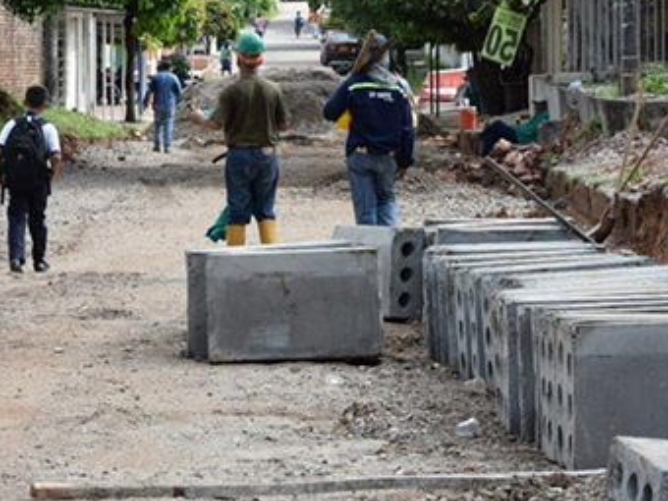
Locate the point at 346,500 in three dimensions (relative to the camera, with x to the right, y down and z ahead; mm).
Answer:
(53, 1028, 8494)

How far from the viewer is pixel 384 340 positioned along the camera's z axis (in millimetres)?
13446

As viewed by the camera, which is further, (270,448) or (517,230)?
(517,230)

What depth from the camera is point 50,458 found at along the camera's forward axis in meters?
9.43

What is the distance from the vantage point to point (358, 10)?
157 feet

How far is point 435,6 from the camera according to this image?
42.8 metres

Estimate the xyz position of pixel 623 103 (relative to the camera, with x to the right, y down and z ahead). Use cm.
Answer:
(341, -173, 2452)

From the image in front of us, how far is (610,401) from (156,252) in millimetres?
10533

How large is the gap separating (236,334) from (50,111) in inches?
1077

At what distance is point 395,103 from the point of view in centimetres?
1517

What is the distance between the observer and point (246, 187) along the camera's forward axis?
1529 centimetres

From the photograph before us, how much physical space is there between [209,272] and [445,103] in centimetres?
4512

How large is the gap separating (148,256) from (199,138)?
2303 cm

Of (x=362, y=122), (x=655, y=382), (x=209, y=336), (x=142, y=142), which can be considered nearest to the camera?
(x=655, y=382)

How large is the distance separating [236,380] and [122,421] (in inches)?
59.5

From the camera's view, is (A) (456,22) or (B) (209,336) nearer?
(B) (209,336)

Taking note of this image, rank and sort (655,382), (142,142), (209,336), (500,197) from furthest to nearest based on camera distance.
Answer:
(142,142) > (500,197) > (209,336) > (655,382)

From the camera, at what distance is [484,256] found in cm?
1224

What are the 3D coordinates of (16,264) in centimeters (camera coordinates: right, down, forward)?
(-268, 12, 1728)

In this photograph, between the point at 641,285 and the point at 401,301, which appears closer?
the point at 641,285

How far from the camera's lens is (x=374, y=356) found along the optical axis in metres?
12.5

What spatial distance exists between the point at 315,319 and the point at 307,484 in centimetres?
381

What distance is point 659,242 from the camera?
16.4 metres
